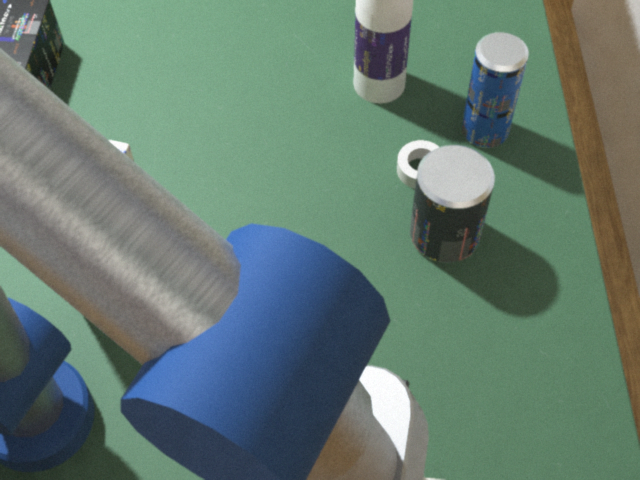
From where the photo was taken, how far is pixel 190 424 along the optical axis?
1.173ft

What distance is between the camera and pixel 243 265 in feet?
1.271

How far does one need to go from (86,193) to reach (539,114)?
816mm

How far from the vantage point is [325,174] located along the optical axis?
41.81 inches

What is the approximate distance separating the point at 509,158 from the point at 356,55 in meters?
0.204

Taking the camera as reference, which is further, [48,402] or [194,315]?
[48,402]

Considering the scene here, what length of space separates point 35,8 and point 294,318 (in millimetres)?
840

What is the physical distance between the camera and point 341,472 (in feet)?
1.442

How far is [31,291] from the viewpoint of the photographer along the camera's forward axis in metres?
0.990

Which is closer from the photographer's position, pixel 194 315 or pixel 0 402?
pixel 194 315

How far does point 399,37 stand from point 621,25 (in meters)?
0.903

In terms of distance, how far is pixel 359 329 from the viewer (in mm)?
389

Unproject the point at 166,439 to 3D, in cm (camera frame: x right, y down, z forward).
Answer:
(-6.2, 8.1, 39.4)

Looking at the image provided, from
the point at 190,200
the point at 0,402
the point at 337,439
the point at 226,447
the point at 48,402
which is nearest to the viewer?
the point at 226,447

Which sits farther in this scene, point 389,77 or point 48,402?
point 389,77

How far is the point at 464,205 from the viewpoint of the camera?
91.0 cm

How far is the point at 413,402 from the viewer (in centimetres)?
52.2

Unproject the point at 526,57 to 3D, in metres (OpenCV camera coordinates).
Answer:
(0.207, -0.183, 0.974)

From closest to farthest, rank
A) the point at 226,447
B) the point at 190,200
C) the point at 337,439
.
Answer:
the point at 226,447 → the point at 337,439 → the point at 190,200

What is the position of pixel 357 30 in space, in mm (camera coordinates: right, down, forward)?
(40, -225, 1039)

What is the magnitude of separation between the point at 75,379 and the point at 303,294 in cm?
57.8

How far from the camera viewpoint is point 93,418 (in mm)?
912

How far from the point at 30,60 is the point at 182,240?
75.8 centimetres
